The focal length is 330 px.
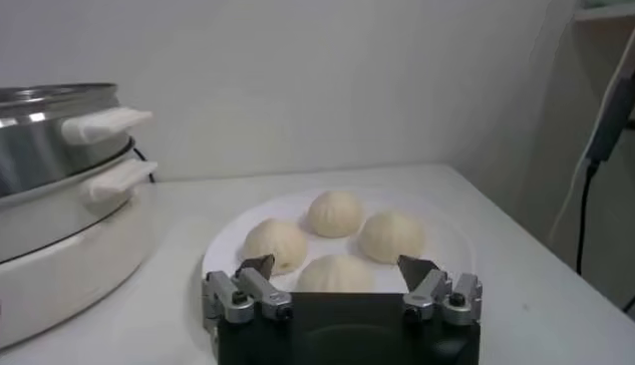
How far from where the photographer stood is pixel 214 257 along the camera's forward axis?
410mm

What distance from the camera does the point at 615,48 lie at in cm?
60.1

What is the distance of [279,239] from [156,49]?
45.2cm

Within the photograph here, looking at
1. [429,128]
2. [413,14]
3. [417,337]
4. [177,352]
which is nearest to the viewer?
[417,337]

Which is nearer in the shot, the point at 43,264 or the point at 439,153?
the point at 43,264

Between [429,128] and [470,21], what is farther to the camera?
[429,128]

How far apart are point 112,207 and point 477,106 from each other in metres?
0.637

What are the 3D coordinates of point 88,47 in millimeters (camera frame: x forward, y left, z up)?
(601, 418, 246)

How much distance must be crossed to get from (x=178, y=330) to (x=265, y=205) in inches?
8.65

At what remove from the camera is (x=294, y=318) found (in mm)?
145

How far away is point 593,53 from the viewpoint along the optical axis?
604 mm

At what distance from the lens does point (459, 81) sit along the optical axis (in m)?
0.623

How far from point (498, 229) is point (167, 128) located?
622mm

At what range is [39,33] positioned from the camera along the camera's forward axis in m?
0.593

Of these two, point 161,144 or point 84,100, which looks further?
point 161,144

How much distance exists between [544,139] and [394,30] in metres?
0.390

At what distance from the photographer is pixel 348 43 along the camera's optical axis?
1.958ft

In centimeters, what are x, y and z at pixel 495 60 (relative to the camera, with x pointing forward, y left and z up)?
(60.8, -33.3, 22.8)

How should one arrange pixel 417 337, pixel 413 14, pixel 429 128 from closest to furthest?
pixel 417 337 < pixel 413 14 < pixel 429 128

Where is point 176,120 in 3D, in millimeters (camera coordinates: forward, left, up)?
(651, 280, 122)

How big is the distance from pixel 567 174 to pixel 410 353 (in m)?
0.777

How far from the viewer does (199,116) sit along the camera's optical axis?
25.54 inches

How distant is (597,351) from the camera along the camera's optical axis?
0.939ft
